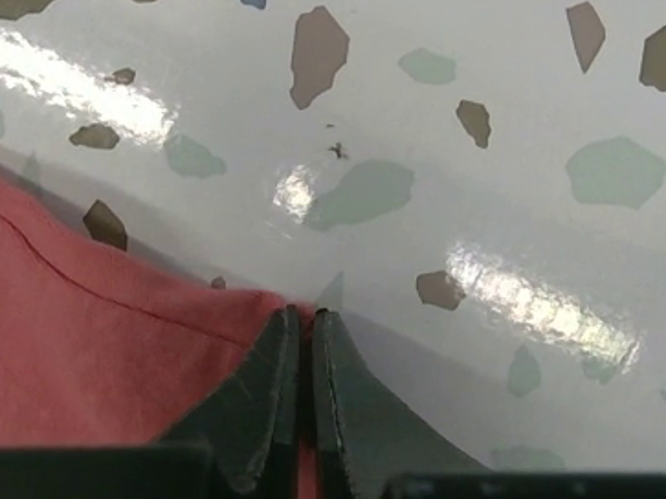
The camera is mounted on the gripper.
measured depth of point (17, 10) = 15.3 centimeters.
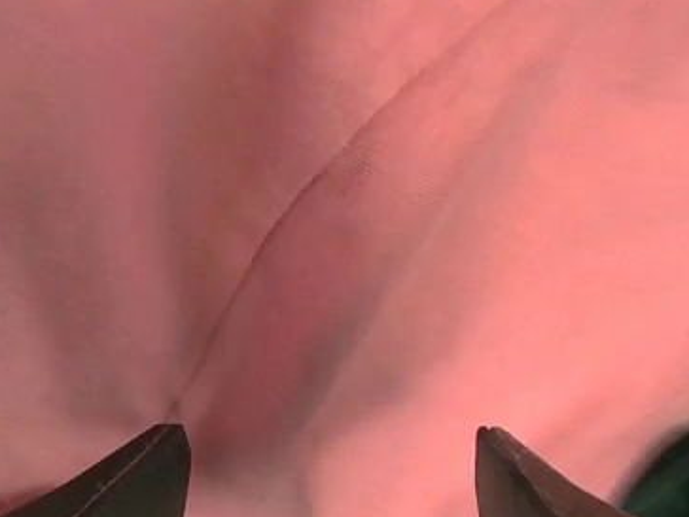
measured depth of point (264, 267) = 13.7 centimeters.
